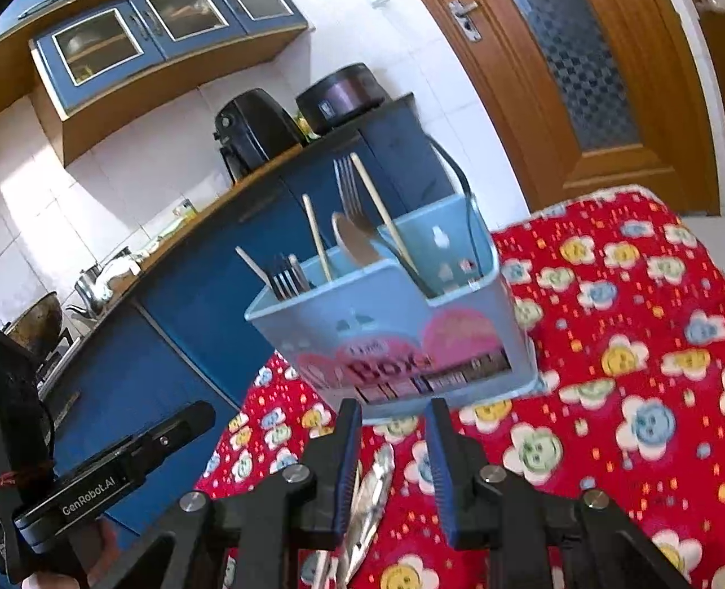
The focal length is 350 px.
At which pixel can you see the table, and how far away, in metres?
(672,381), 0.142 metres

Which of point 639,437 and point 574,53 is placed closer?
point 639,437

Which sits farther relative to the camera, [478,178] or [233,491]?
[478,178]

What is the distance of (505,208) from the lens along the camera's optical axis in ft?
4.602

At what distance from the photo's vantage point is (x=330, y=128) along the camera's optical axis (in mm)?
1194

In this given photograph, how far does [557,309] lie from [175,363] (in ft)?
2.165

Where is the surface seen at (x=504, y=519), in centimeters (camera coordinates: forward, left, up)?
(5.6, -2.9, -4.7)

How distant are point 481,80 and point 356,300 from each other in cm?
124.3

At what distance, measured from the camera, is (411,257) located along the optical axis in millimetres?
257

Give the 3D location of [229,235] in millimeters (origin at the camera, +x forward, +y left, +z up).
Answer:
(720, 296, 132)

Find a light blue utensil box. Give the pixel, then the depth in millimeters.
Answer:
(390, 324), 216 millimeters

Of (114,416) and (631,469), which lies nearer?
(631,469)

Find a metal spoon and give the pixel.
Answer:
[370,500]

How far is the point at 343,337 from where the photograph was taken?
0.232 meters

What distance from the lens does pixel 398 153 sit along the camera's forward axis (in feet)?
3.915

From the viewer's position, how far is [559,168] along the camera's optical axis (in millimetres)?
1119

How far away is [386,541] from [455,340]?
0.143 m

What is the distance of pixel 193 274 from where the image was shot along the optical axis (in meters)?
0.658

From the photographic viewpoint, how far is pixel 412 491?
208 millimetres

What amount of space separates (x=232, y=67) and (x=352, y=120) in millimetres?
711
